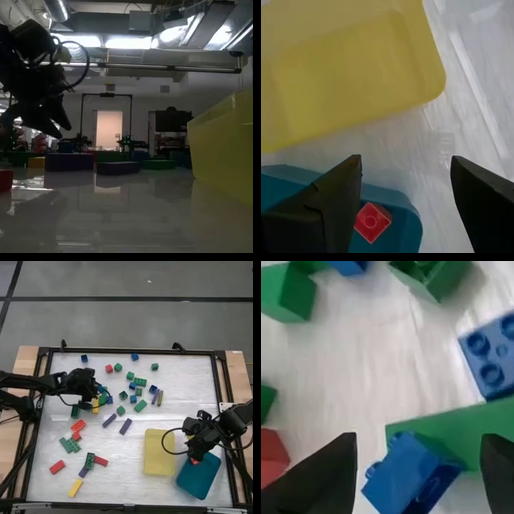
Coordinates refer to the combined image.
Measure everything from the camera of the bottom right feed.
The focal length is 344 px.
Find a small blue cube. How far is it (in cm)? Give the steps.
Pixel: (407, 477)
Edge pixels: (384, 457), (437, 500)
Size in pixels = sqrt((437 - 384)^2 + (500 - 457)^2) = 68 px
Physical size: about 2.9 cm
Depth = focal length * physical size / size in pixels = 344 * 2.9 / 68 = 14.7 cm
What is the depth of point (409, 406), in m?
0.19
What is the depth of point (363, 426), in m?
0.20
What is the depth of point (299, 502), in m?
0.06
